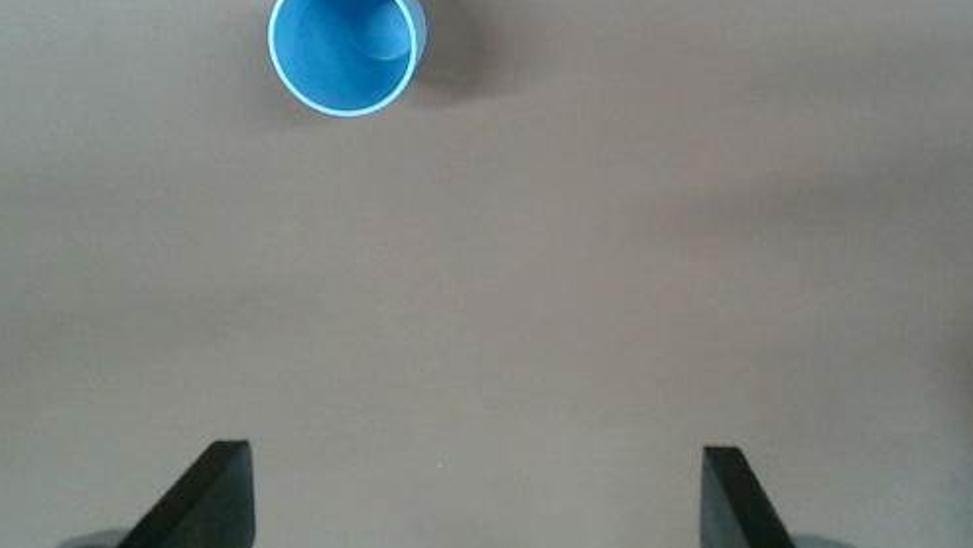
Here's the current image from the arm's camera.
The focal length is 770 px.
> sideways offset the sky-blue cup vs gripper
left by 108 mm
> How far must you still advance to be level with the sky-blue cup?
349 mm
